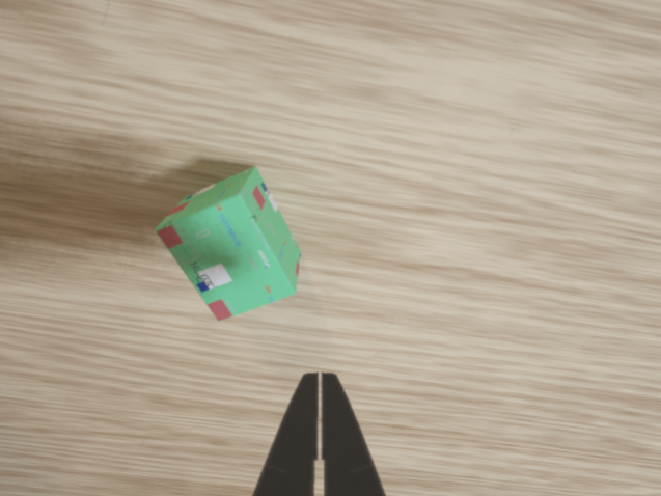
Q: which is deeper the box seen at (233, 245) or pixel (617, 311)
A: My answer is pixel (617, 311).
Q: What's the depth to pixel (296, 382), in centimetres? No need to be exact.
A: The depth is 31 cm.
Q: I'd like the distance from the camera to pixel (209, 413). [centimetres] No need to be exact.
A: Its depth is about 32 cm.
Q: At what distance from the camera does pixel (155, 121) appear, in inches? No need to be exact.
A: Pixel (155, 121) sits about 8 in away.
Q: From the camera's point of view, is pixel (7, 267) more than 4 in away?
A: Yes.
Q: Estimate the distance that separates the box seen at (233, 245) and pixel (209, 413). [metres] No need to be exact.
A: Close to 0.20 m.
